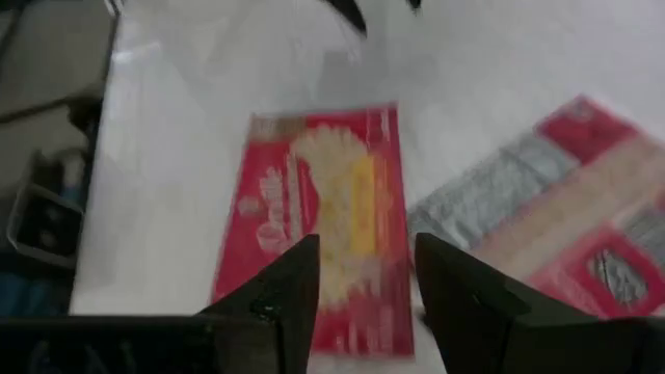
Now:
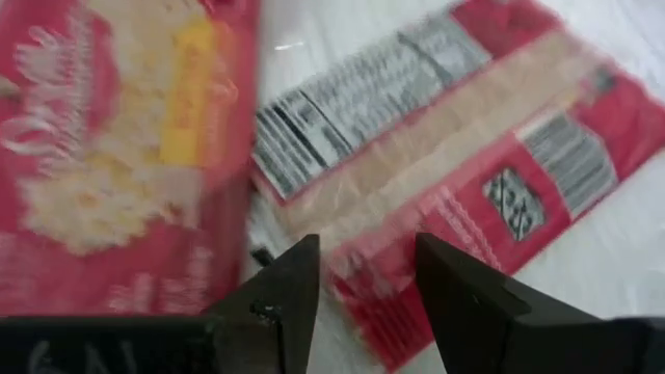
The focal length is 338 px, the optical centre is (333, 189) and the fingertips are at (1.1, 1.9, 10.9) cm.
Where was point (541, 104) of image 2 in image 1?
[630, 196]
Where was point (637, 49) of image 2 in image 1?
out of view
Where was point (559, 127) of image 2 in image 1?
[648, 213]
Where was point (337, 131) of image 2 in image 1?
[466, 224]
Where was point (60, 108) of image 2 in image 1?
[287, 219]
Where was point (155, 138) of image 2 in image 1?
[346, 236]
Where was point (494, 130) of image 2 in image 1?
[590, 219]
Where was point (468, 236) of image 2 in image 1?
[580, 301]
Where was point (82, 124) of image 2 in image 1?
[300, 228]
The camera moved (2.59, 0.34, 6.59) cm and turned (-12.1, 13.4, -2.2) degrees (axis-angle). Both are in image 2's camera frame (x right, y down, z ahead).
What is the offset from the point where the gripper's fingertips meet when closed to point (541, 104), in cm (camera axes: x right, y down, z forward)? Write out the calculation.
In image 1: (630, 196)
Lens distortion: small
With the camera's turn undone = (630, 196) rotated by (12.1, -13.4, 2.2) degrees = (516, 137)
Disparity in y = 137 − 104 = 33 px
Pixels from centre = 137 − 189 = -52 px
Depth = (focal length × move down − pixels from centre × move ahead) ÷ disparity = (338 × 0.34 − (-52) × 6.59) ÷ 33 = (114.92 − (-342.68)) ÷ 33 = 457.6 ÷ 33 = 13.9 cm
Right of the camera = (x − centre x) × depth ÷ focal length = (541 − 333) × 13.9 ÷ 338 = 8.6 cm
Down from the camera = (y − centre y) × depth ÷ focal length = (104 − 189) × 13.9 ÷ 338 = -3.5 cm
Offset = (right, down, depth) − fingertips = (8.6, -3.5, 13.9) − (1.1, 1.9, 10.9) = (7.5, -5.4, 3.0) cm
Between the fingers? no
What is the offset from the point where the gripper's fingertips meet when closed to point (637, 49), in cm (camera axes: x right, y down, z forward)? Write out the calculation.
In image 1: out of view, so can't triangulate
Depth by eye ≈ 16.7 cm
Right of the camera ≈ 15.2 cm
Down from the camera ≈ -7.0 cm
Offset = (right, down, depth) − fingertips = (15.2, -7.0, 16.7) − (1.1, 1.9, 10.9) = (14.1, -8.9, 5.8) cm
Between the fingers? no
